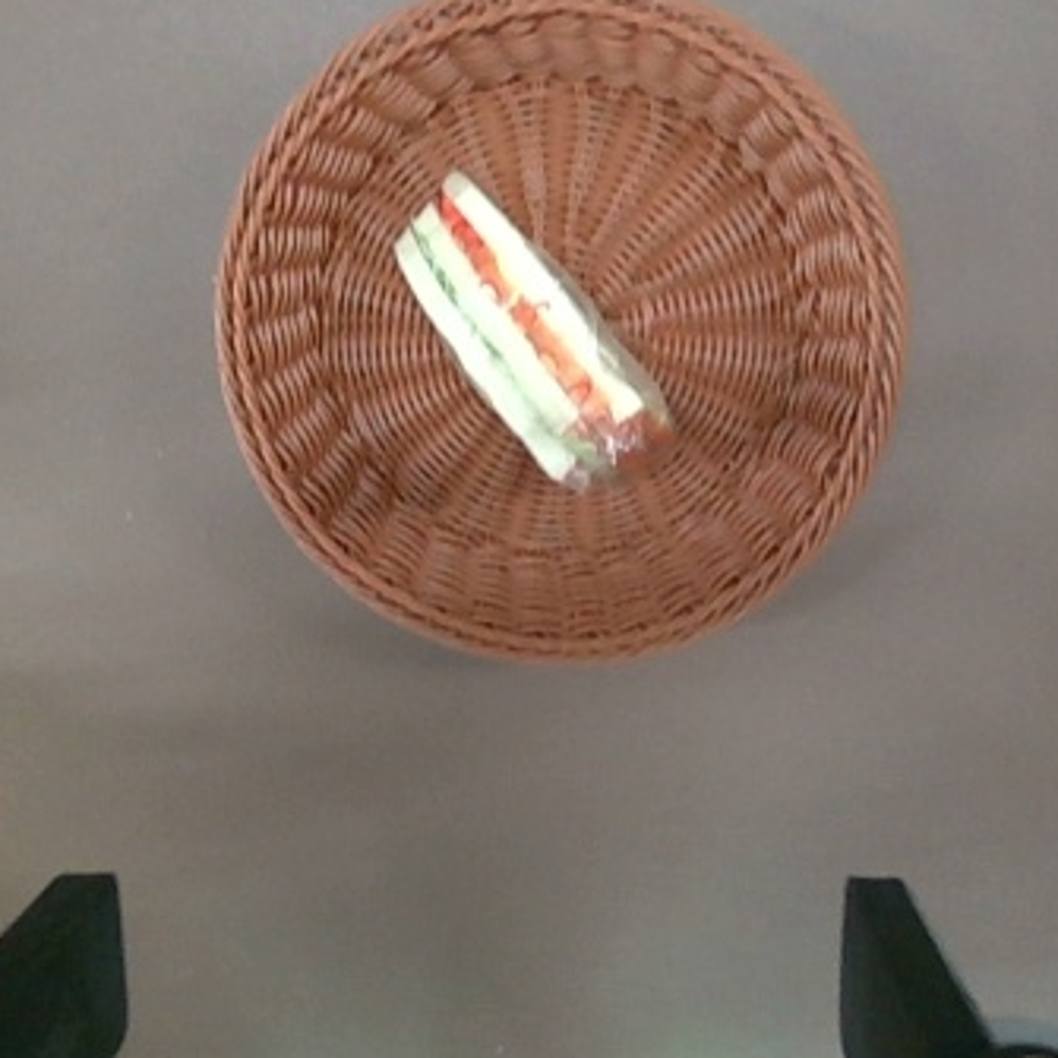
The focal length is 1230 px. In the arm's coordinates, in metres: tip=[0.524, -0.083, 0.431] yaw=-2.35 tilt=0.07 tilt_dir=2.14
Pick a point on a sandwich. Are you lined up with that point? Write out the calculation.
Sandwich: pixel (529, 333)
Spot straight below the gripper: (557, 454)
Error right in the image ~ -0.012 m
Error up in the image ~ 0.042 m
Image right, in the arm's axes = (cos(yaw), sin(yaw)) = (cos(-2.35), sin(-2.35)) = (-0.703, -0.711)
Image up, in the arm's axes = (-sin(yaw), cos(yaw)) = (0.711, -0.703)
Move = error right * image right + error up * image up = -0.012 * (-0.703, -0.711) + 0.042 * (0.711, -0.703) = (0.038, -0.021) m
New position = tip + move = (0.524, -0.083) + (0.038, -0.021) = (0.562, -0.104) m
Distance to move = sqrt(0.038**2 + (-0.021)**2) = 0.043 m
Lined up (within 0.02 m)? 0.043 >= 0.02, so no
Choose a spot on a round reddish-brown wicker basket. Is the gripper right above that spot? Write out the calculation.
Round reddish-brown wicker basket: pixel (358, 491)
Spot straight below the gripper: (557, 454)
Error right in the image ~ -0.096 m
Error up in the image ~ -0.037 m
Image right, in the arm's axes = (cos(yaw), sin(yaw)) = (cos(-2.35), sin(-2.35)) = (-0.703, -0.711)
Image up, in the arm's axes = (-sin(yaw), cos(yaw)) = (0.711, -0.703)
Move = error right * image right + error up * image up = -0.096 * (-0.703, -0.711) + (-0.037) * (0.711, -0.703) = (0.041, 0.094) m
New position = tip + move = (0.524, -0.083) + (0.041, 0.094) = (0.565, 0.011) m
Distance to move = sqrt(0.041**2 + 0.094**2) = 0.103 m
Lined up (within 0.02 m)? 0.103 >= 0.02, so no
